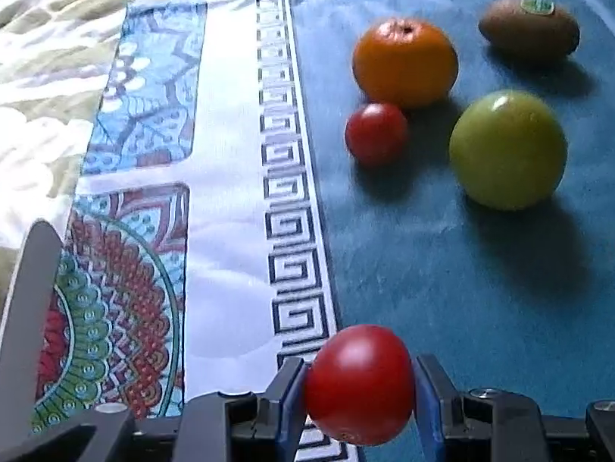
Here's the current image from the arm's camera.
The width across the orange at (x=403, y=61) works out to 0.058 m.
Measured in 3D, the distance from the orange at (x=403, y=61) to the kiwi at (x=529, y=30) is 0.096 m.
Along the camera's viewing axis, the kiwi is 0.321 m out.
